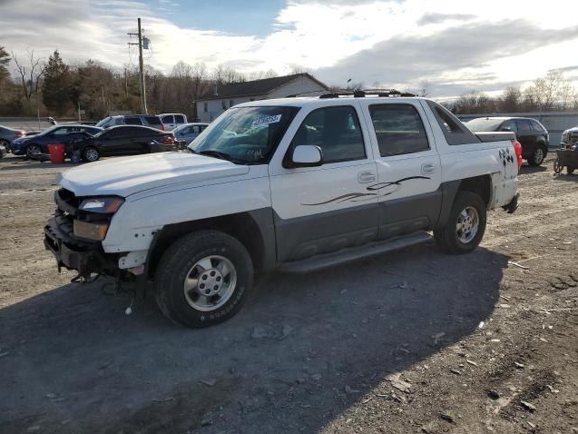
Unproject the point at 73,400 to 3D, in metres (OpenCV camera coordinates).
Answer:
(-1.41, 1.21, 3.15)

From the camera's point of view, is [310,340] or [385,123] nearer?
[310,340]

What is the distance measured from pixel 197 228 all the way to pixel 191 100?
3117 inches

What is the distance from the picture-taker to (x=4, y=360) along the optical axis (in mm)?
3652

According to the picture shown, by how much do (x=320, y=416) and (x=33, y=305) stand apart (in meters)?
3.16

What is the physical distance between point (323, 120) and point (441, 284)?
7.14 ft

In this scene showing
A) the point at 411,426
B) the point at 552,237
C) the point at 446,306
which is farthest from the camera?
the point at 552,237

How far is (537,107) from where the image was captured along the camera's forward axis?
158 ft

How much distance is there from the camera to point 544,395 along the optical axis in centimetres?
320

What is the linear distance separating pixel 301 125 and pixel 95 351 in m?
2.65

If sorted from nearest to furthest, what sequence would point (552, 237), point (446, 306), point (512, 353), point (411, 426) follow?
point (411, 426) < point (512, 353) < point (446, 306) < point (552, 237)

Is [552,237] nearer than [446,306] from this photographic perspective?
No

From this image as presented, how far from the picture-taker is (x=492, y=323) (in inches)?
167

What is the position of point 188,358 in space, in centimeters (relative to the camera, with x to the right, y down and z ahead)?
(-77, 108, 367)

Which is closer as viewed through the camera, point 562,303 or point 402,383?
point 402,383

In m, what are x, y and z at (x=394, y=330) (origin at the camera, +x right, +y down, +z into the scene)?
(0.91, 0.97, 4.14)

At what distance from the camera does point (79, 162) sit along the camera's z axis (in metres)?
18.9

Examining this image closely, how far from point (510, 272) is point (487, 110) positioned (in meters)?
45.2

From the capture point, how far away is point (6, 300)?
4.76 meters

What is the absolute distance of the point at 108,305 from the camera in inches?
182

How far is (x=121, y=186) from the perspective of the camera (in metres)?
3.74

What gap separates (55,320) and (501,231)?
622 cm

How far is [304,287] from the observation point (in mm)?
5117
